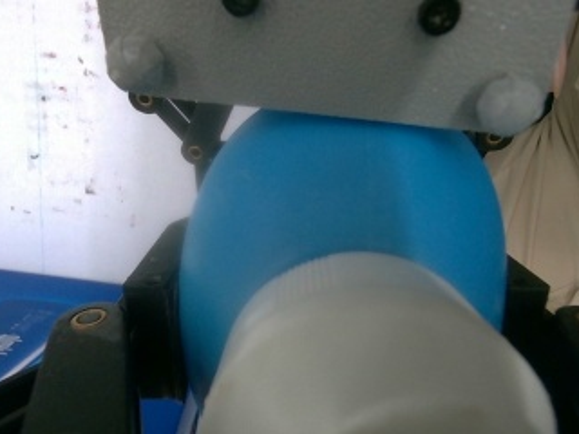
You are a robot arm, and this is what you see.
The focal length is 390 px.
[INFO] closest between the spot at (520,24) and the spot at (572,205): the spot at (520,24)
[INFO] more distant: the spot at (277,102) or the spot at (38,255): the spot at (38,255)
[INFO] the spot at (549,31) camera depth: 7.2 centimetres
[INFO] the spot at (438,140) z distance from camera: 8.4 centimetres
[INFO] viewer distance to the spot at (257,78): 7.5 centimetres
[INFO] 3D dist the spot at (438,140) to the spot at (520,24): 2.4 centimetres
